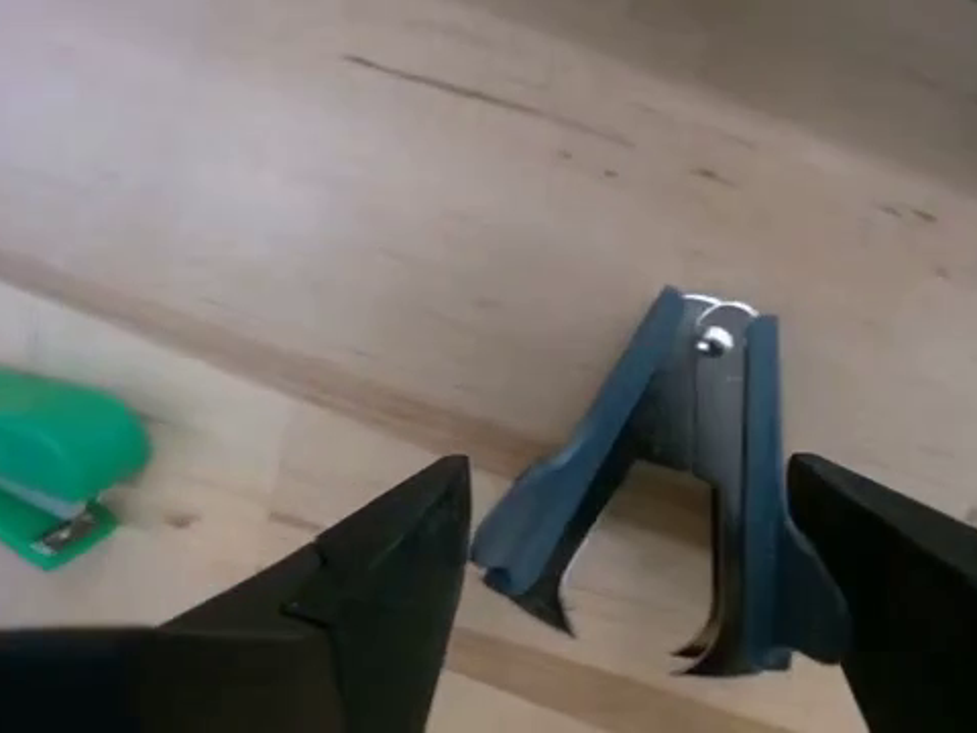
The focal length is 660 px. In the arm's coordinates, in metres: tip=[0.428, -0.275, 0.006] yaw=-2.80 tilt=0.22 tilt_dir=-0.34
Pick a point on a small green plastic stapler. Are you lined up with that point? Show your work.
Small green plastic stapler: at (19, 459)
Spot straight below the gripper: (636, 481)
Offset right in the picture ≈ -0.101 m
Offset up in the picture ≈ 0.004 m
Picture right, in the arm's axes = (cos(yaw), sin(yaw)) = (cos(-2.80), sin(-2.80)) = (-0.942, -0.335)
Picture up, in the arm's axes = (-sin(yaw), cos(yaw)) = (0.335, -0.942)
Move = offset right × picture right + offset up × picture up = -0.101 × (-0.942, -0.335) + 0.004 × (0.335, -0.942) = (0.096, 0.030) m
Target = tip + move = (0.428, -0.275) + (0.096, 0.030) = (0.524, -0.245) m
Distance to move = √(0.096² + 0.030²) = 0.101 m
Lined up (within 0.02 m)? 0.101 ≥ 0.02, so no
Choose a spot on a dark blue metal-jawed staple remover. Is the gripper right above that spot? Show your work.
Dark blue metal-jawed staple remover: at (719, 418)
Spot straight below the gripper: (636, 481)
Offset right in the picture ≈ 0.014 m
Offset up in the picture ≈ 0.014 m
Picture right, in the arm's axes = (cos(yaw), sin(yaw)) = (cos(-2.80), sin(-2.80)) = (-0.942, -0.335)
Picture up, in the arm's axes = (-sin(yaw), cos(yaw)) = (0.335, -0.942)
Move = offset right × picture right + offset up × picture up = 0.014 × (-0.942, -0.335) + 0.014 × (0.335, -0.942) = (-0.008, -0.018) m
Target = tip + move = (0.428, -0.275) + (-0.008, -0.018) = (0.420, -0.293) m
Distance to move = √((-0.008)² + (-0.018)²) = 0.01970 m
Lined up (within 0.02 m)? 0.01970 < 0.02, so yes
